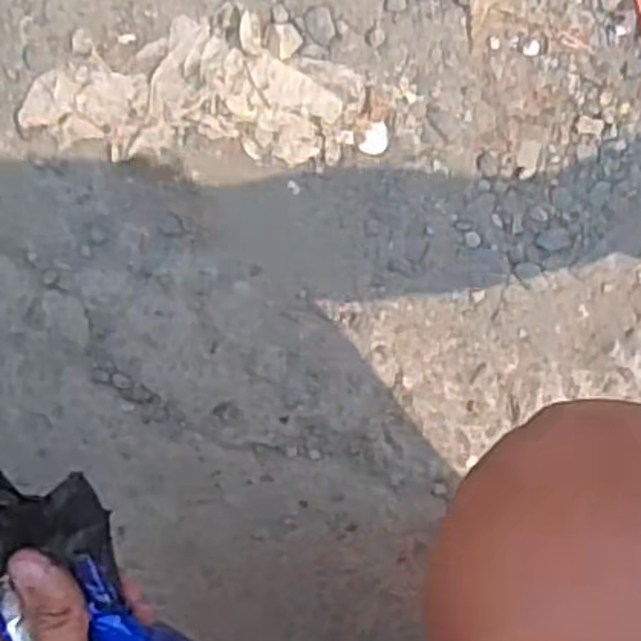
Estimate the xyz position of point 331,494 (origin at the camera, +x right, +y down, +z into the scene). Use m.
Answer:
(0.009, 0.142, 0.692)

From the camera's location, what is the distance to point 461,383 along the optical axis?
70.0cm

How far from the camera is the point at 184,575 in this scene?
0.682 meters

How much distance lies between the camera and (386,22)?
2.281 ft

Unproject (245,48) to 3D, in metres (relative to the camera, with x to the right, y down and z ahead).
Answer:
(-0.056, -0.203, 0.684)

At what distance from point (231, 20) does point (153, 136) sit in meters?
0.105

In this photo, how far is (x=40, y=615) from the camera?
337 millimetres

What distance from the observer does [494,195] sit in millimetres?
705

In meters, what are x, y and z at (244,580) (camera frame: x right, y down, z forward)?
(-0.061, 0.211, 0.686)

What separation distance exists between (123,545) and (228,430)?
12.4cm

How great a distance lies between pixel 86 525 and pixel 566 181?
1.670ft

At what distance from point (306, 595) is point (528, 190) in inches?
14.63

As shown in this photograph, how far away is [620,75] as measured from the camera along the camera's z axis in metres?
0.704

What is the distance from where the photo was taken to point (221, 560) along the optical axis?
0.684m

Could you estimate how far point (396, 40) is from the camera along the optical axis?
0.695 metres

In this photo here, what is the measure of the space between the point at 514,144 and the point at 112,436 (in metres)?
0.392

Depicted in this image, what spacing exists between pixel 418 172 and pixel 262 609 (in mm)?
372

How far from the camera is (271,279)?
27.59 inches
